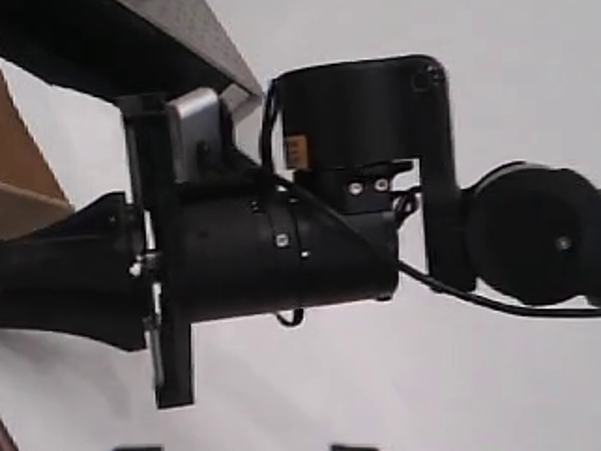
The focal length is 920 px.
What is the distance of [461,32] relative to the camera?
913mm

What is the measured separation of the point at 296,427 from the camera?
656mm

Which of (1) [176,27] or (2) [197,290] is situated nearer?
(2) [197,290]

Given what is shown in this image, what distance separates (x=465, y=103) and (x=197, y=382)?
44.8 centimetres

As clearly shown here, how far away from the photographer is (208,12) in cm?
103.2

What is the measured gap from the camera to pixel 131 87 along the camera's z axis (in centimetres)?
85.9

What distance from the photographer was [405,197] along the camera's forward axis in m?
0.391

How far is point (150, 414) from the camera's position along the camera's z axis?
0.503 meters

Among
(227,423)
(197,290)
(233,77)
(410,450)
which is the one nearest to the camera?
(197,290)

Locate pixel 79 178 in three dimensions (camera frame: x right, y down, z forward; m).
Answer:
(-0.149, -0.032, 0.618)

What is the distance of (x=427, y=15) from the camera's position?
0.932 metres

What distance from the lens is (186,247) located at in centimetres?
35.3

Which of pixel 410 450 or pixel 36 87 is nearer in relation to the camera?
pixel 36 87

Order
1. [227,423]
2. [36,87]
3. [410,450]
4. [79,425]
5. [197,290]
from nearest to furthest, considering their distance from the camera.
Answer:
[197,290] → [79,425] → [227,423] → [36,87] → [410,450]

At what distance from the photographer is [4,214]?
0.432 m

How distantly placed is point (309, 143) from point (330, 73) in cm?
2.8

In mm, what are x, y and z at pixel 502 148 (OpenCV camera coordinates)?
(185, -70, 873)

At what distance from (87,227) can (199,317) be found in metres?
0.068

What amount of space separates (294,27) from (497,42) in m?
0.223

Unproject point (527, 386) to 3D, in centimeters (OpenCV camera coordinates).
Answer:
(19.8, 14.2, 82.6)

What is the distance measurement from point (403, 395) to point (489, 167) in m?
0.228

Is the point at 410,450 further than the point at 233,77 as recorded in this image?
No

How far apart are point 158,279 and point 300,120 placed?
3.41 inches
